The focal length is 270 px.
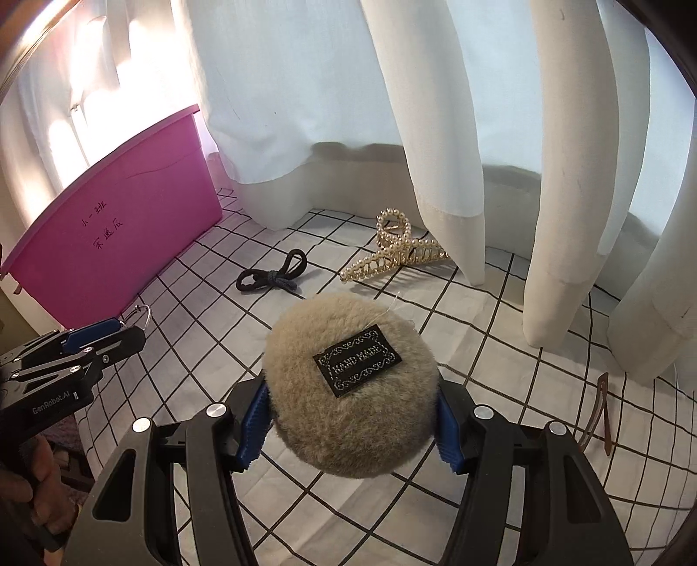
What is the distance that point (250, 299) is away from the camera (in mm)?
244

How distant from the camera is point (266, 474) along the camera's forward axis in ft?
0.45

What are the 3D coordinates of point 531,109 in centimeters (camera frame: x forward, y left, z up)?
(13.0, -13.8, 14.3)

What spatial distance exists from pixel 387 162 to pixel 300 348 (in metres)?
0.23

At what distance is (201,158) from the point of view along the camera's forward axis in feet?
0.96

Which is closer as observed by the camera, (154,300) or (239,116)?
(239,116)

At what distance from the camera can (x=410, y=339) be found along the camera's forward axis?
0.328ft

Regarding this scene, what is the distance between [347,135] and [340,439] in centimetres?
28.0

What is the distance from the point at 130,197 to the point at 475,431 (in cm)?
37.8

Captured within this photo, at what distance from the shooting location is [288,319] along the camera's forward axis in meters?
0.10

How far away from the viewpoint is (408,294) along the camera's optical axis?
0.22 m

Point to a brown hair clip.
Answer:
[603, 405]

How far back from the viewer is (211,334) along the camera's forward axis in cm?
22.3

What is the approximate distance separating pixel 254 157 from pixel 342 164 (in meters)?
0.10

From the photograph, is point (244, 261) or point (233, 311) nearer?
point (233, 311)

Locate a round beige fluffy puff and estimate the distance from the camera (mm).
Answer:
(348,383), 88 mm

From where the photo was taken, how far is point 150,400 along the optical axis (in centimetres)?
18.1

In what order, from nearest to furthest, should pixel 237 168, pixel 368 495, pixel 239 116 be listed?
pixel 368 495, pixel 239 116, pixel 237 168

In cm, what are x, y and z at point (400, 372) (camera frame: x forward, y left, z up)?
(9.1, -1.8, -2.7)
